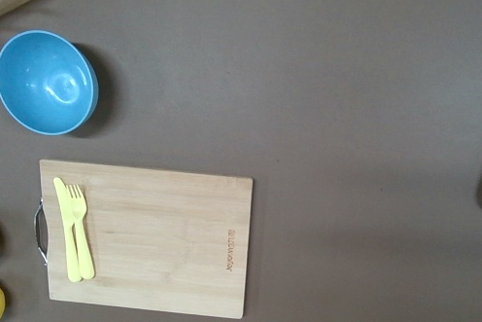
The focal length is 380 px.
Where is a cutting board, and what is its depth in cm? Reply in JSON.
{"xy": [168, 232], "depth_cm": 60.1}
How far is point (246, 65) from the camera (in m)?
0.55
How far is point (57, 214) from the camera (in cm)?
59.6
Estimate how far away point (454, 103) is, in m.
0.56
